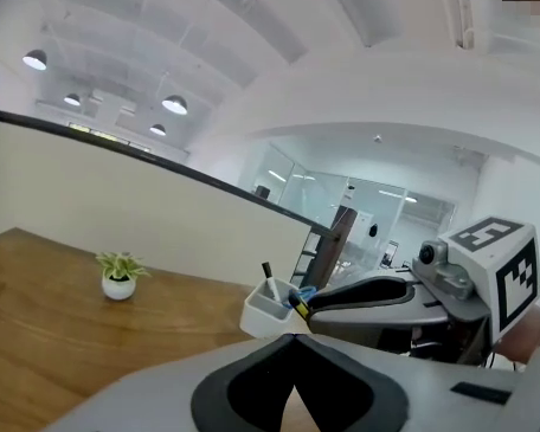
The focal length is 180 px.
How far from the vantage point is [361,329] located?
0.302ft

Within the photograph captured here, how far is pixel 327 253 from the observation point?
1.573m

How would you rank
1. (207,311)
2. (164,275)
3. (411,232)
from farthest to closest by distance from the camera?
(411,232) > (164,275) > (207,311)

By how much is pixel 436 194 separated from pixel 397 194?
0.709 meters

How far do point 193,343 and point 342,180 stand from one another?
399.6 cm

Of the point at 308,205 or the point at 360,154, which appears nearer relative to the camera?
the point at 360,154

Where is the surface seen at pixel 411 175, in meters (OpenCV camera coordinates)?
(2.520, -0.830, 2.671)

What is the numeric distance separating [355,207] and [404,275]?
3.635 metres

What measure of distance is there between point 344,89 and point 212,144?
11.405ft

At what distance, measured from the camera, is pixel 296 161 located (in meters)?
4.253

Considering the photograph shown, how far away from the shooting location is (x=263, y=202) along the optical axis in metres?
0.824

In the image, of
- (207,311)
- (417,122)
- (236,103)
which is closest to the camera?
(207,311)

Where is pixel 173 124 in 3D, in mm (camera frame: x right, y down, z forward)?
(-3016, -2890, 5180)

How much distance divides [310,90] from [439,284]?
2935mm

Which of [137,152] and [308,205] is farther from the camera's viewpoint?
[308,205]

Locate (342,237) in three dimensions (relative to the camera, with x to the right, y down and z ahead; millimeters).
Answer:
(679, 189, 1569)

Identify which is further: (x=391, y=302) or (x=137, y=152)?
(x=137, y=152)

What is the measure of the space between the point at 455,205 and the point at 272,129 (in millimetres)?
3244

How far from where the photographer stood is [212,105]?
16.172 ft

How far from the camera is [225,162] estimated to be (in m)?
3.871

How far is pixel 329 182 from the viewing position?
12.890 ft

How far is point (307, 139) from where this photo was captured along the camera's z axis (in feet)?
13.392

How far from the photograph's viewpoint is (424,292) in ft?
0.328
